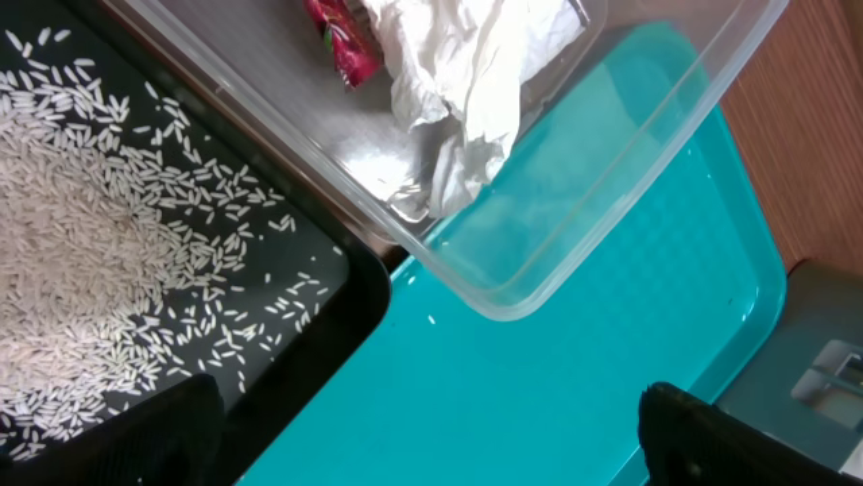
<question>Which way and how far, on each of its three axes, should the hand travel to reach the red wrapper at [358, 62], in mm? Return JSON. Count right and up and forward as positive.</question>
<answer>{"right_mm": -26, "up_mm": 61, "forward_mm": 100}</answer>
